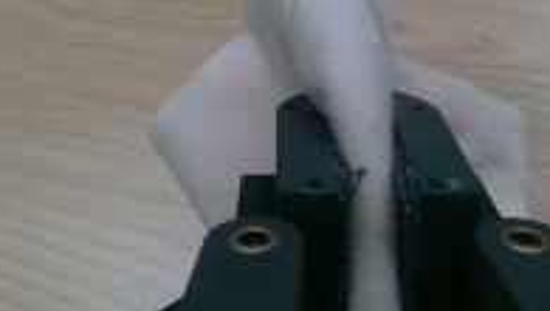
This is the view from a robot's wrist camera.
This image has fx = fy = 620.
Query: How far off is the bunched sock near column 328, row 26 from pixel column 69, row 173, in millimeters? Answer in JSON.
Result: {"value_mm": 160}
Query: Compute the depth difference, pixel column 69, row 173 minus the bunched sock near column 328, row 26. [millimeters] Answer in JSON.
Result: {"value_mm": 133}
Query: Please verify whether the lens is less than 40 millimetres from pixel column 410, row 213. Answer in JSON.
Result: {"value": false}
